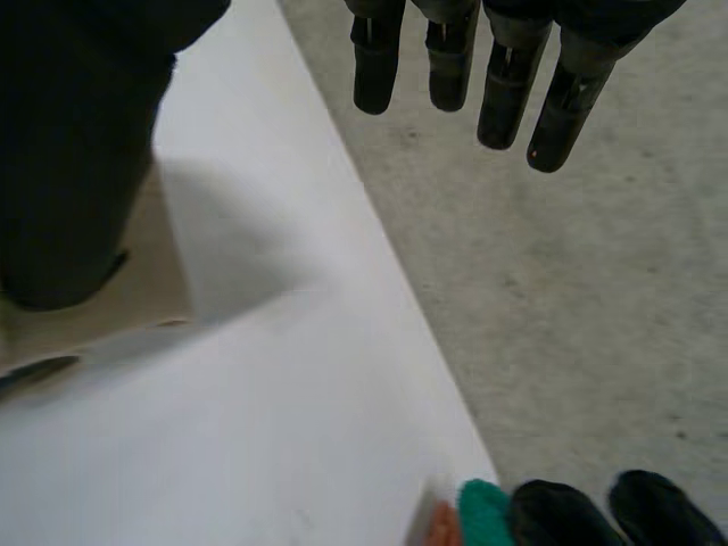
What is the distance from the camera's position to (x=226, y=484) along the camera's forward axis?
162mm

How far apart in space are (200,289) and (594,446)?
515 mm

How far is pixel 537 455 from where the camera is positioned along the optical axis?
0.54m

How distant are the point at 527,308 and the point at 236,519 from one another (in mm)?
431

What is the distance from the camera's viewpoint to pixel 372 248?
1.520 feet

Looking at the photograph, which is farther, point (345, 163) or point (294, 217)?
point (345, 163)

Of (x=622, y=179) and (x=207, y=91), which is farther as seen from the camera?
(x=622, y=179)

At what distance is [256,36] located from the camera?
0.40 m

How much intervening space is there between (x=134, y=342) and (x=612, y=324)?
0.49m

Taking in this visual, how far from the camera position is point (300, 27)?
0.53 meters

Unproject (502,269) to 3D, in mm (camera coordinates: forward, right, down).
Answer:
(516, 164, 0)

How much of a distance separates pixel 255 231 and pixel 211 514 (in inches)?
5.84

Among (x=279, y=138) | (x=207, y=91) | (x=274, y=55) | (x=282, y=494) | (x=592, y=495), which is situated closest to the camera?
(x=282, y=494)

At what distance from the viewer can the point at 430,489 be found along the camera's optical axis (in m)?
0.33

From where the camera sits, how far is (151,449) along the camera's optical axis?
14.1 centimetres

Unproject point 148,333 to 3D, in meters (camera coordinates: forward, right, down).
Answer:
(0.158, -0.075, 0.023)

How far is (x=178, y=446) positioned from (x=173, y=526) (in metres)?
0.02

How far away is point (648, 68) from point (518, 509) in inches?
17.24

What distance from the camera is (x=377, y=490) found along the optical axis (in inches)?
10.17

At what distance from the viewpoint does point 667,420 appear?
494 millimetres

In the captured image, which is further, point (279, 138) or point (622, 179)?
point (622, 179)

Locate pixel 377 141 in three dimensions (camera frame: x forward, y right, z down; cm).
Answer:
(53.2, 2.0, -15.2)

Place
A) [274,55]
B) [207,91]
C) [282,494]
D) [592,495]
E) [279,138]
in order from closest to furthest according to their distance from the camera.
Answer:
[282,494]
[207,91]
[279,138]
[274,55]
[592,495]
